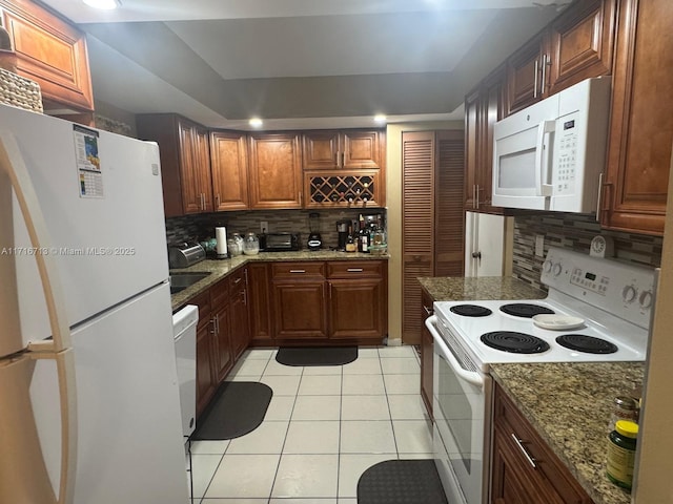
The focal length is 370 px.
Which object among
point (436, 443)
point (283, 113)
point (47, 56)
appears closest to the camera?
point (47, 56)

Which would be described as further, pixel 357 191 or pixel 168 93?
pixel 357 191

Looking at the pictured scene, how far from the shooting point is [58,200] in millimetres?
833

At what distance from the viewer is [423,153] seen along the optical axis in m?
3.40

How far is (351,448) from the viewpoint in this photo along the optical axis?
87.1 inches

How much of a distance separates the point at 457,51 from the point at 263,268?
2.41 meters

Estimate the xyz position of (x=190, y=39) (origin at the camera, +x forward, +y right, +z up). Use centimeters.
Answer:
(236, -92, 134)

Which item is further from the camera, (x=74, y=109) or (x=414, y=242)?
(x=414, y=242)

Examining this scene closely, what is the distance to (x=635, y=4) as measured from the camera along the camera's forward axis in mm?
1033

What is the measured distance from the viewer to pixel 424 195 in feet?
11.3

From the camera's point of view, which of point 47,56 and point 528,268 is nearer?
point 47,56

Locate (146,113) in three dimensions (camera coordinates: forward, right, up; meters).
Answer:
(2.87, -1.45, 1.06)

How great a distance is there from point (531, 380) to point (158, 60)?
93.5 inches

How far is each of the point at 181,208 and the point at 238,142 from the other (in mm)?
1013

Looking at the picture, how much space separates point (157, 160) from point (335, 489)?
1.77 m

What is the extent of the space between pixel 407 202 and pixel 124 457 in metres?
2.90

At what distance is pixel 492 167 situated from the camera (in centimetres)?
200

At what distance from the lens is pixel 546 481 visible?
0.92 metres

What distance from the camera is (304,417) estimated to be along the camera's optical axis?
2.54 metres

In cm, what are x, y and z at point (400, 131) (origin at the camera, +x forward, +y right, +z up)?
(339, 58, 109)

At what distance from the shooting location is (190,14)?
57.2 inches

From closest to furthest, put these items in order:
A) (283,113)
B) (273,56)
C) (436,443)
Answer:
(436,443)
(273,56)
(283,113)

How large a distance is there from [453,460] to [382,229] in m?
2.56
